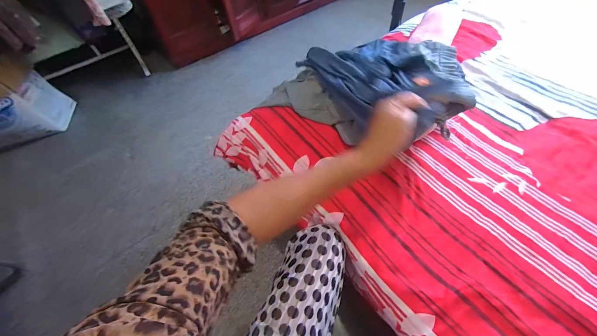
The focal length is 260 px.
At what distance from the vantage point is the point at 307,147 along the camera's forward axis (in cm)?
64.1

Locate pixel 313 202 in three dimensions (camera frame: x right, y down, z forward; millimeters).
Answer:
(21, 49, 371)

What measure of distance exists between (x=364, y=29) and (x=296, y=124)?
6.660 ft

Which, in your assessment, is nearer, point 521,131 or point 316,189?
point 316,189

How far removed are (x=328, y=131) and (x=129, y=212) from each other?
112.4 centimetres

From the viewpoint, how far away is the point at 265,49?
6.499ft

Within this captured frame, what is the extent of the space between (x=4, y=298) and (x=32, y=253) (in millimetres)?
173

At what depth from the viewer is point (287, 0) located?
192.4 centimetres

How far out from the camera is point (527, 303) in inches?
16.85

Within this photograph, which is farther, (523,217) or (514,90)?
(514,90)

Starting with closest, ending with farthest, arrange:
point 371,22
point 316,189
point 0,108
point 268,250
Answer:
point 316,189
point 268,250
point 0,108
point 371,22

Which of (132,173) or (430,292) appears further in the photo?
(132,173)

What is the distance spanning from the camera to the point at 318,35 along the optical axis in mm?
2195

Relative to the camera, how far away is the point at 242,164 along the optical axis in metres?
0.759

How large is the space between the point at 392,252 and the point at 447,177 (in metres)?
0.202

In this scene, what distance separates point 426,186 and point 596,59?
26.11 inches

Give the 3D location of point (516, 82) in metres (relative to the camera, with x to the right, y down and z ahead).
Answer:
(0.569, -0.224, 0.683)

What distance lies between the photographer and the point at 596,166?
533 mm

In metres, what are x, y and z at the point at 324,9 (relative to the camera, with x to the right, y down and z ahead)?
(0.217, -1.301, 2.149)

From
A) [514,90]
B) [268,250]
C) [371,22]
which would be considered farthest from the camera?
[371,22]

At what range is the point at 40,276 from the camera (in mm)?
1080

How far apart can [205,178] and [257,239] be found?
97.1 cm

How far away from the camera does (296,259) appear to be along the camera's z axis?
1.662ft
